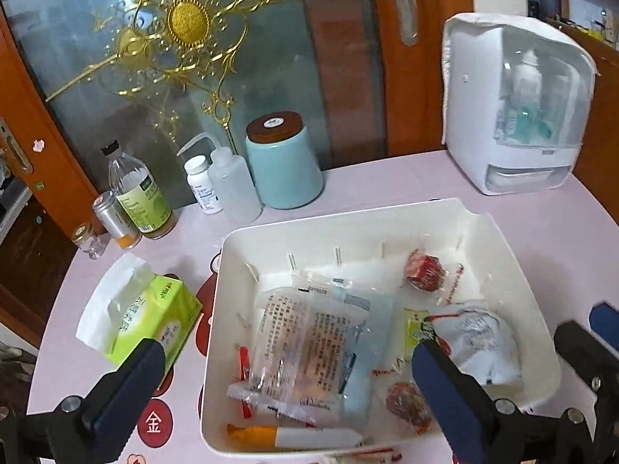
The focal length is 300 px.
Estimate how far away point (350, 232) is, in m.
0.348
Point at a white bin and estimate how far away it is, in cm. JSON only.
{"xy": [470, 221], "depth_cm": 31.8}
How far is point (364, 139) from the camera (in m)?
0.545
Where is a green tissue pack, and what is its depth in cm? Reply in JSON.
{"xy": [143, 317], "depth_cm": 31.5}
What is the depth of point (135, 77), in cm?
38.8
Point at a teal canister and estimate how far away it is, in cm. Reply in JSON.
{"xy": [283, 164], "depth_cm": 41.9}
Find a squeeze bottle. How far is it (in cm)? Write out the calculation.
Pixel: (235, 183)
Opposite edges: (215, 193), (251, 179)
Apparent size = sqrt((251 - 215)^2 + (193 - 179)^2) = 39 px
Real size ≈ 6.0 cm
Depth = focal length * real size / apparent size = 300 * 6.0 / 39 = 46.2 cm
